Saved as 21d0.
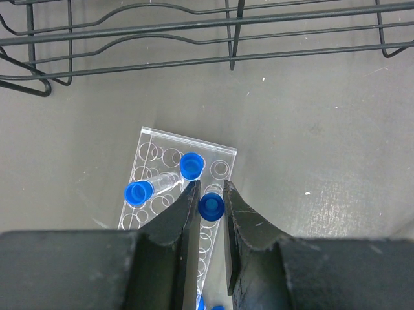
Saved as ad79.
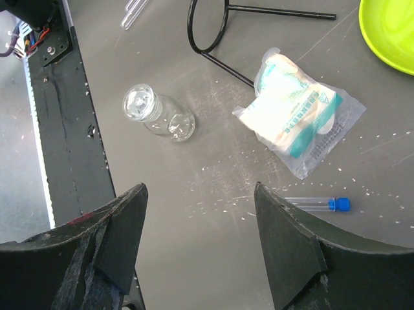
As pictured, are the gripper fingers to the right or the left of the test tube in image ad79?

left

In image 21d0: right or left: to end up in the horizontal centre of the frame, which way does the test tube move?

right

